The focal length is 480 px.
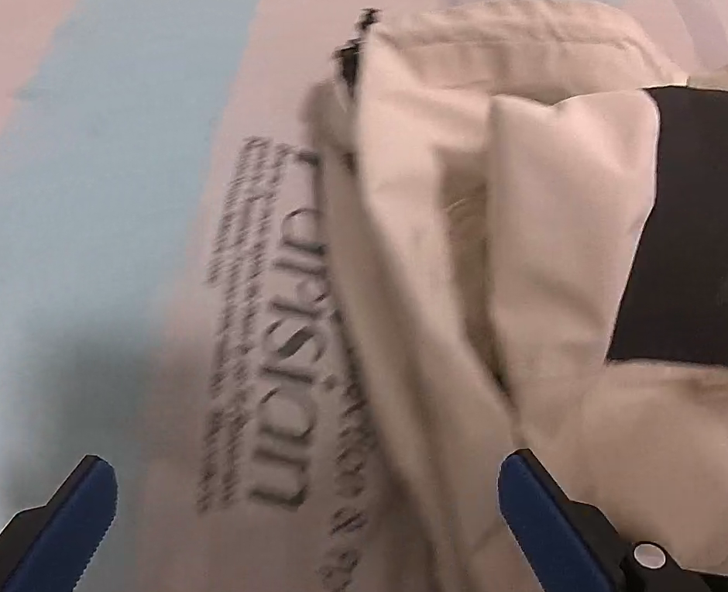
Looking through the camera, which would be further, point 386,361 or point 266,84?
point 266,84

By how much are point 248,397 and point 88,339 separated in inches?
2.54

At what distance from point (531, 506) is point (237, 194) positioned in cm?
16.4

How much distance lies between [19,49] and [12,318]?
16.8cm

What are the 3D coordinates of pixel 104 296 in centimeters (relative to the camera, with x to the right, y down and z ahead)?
(-9.8, -0.1, 16.3)

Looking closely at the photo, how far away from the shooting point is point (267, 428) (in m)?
0.16

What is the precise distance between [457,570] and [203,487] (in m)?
0.10

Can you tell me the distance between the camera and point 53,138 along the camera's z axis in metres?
0.18

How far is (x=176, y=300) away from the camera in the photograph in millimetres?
171

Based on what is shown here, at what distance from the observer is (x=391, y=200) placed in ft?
0.58

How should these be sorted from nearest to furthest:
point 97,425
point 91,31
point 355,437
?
point 97,425
point 355,437
point 91,31

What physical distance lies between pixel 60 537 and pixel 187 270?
12.5 cm

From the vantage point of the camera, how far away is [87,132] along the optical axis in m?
0.19

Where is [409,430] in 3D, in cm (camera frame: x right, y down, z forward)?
(1.7, 4.9, 17.0)

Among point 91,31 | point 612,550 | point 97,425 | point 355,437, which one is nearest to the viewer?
point 612,550

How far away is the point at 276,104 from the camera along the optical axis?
0.724 ft

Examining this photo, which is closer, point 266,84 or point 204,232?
point 204,232

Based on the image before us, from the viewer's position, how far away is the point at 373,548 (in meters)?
0.16

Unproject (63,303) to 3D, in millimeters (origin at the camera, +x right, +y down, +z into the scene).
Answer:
(-114, 1, 157)

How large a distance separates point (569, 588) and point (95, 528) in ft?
0.31

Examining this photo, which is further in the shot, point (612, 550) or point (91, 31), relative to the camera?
point (91, 31)

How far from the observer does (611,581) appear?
0.199 feet

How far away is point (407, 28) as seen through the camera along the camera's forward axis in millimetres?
203
